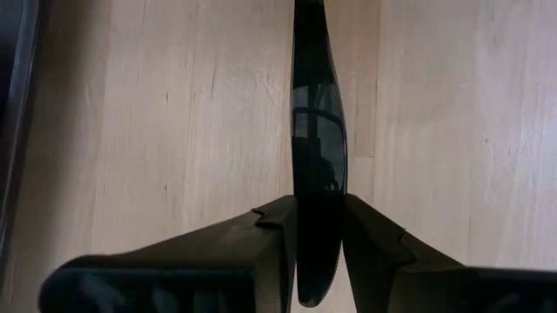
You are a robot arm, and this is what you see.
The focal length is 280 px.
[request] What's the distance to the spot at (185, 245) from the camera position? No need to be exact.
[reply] 2 inches
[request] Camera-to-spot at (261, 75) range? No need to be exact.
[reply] 6 inches
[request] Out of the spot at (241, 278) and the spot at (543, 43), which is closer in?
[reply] the spot at (241, 278)
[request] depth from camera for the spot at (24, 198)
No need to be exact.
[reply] 6 inches
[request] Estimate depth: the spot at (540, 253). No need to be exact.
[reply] 5 inches
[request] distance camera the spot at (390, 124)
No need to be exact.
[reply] 6 inches
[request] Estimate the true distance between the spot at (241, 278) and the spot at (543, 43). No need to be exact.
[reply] 7 inches
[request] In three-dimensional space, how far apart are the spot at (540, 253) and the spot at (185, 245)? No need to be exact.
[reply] 7 inches
